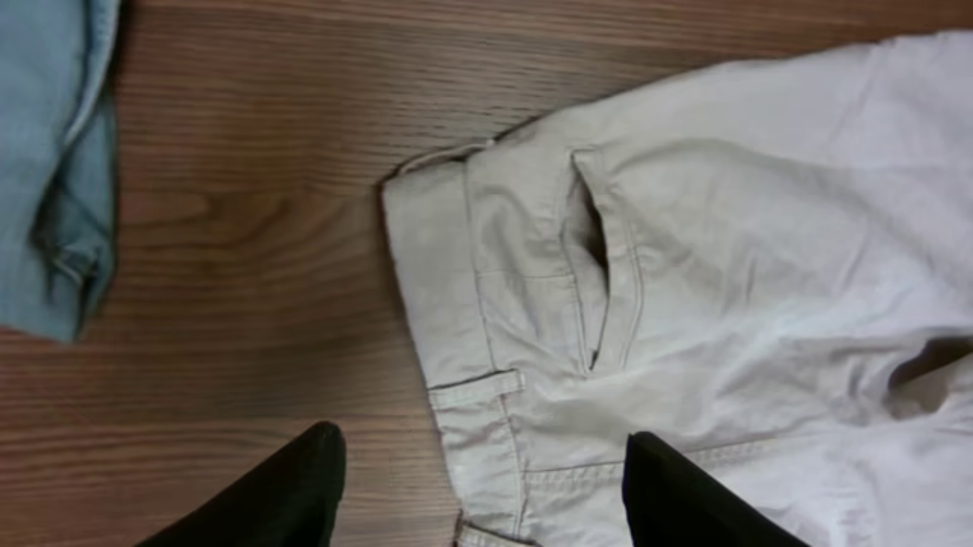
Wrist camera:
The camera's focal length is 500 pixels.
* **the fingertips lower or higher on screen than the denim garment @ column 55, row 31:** lower
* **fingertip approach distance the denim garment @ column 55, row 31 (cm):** 14
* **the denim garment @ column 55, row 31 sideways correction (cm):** left 17
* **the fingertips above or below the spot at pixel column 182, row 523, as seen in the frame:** above
